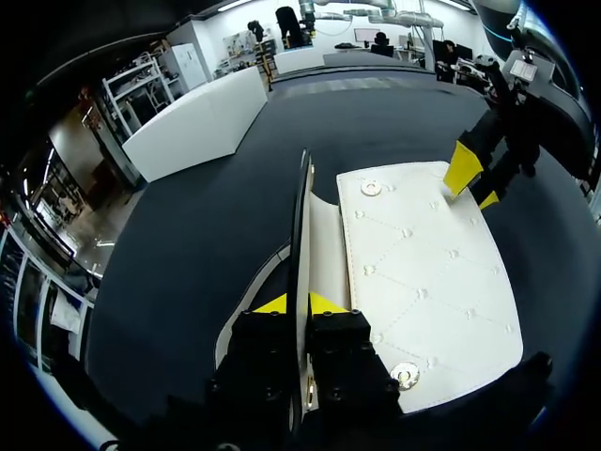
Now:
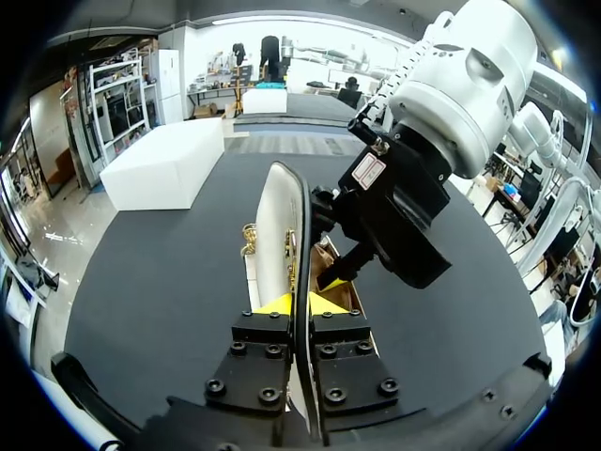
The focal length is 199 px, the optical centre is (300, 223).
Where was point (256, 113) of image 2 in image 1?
[293, 70]
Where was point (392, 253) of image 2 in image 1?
moved
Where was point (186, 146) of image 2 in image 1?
[219, 85]
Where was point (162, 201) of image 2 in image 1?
[199, 152]
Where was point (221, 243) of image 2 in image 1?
[280, 178]
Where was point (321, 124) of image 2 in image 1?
[366, 69]
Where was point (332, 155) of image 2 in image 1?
[391, 88]
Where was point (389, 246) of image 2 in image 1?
moved
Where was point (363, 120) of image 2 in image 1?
moved
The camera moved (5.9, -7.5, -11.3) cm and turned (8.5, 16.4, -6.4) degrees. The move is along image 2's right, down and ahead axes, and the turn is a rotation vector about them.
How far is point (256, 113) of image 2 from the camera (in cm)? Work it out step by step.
In image 1: (293, 70)
Lens distortion: too large to triangulate
Depth by eye: about 127.2 cm
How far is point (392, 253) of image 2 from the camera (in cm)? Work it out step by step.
In image 1: it moved, so can't triangulate
Depth by eye: about 11.6 cm
